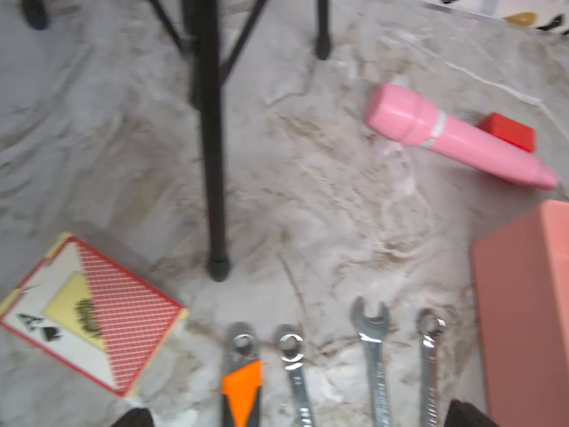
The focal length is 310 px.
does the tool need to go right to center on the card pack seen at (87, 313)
no
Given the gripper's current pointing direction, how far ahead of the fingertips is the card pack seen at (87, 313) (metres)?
Approximately 0.096 m.
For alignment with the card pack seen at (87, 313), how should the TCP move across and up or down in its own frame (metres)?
Left by 0.138 m, down by 0.036 m.
